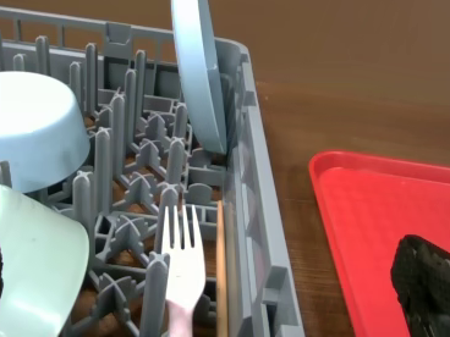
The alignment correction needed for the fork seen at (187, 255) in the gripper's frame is 0.2in left and 3.8in down.
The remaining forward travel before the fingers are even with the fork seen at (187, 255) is 3.7in.
